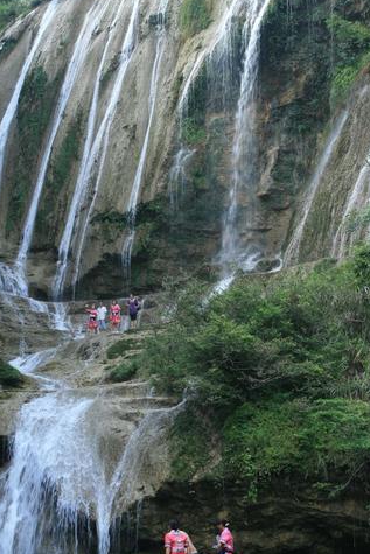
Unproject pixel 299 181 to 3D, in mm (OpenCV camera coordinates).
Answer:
(3705, -3100, 32509)

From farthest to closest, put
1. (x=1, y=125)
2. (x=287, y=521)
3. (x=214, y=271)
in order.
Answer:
(x=1, y=125)
(x=214, y=271)
(x=287, y=521)

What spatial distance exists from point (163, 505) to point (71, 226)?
1747 centimetres

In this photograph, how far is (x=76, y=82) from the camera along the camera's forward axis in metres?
39.4

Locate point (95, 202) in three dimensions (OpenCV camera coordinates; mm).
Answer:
(-3199, -2657, 35295)

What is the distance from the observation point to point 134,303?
102 ft

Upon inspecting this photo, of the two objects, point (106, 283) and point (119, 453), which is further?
point (106, 283)

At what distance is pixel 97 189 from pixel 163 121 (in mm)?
3404

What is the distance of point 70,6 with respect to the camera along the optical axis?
43024mm

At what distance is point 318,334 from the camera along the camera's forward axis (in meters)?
21.3

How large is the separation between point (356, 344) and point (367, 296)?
1.29 meters

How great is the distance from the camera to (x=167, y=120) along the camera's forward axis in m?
34.7

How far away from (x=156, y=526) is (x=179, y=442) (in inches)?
70.7

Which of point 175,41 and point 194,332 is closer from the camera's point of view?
point 194,332

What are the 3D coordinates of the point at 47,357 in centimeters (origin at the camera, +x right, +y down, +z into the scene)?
(-401, 234, 2865)

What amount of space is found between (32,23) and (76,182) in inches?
421

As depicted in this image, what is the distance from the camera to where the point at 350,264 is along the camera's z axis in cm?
2200

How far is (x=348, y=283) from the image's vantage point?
854 inches

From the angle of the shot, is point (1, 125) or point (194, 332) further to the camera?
point (1, 125)

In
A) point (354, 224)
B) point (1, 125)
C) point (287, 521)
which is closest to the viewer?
point (287, 521)

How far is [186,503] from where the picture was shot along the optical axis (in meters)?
19.7

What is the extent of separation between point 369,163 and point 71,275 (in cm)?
1243

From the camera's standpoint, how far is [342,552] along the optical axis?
62.6ft
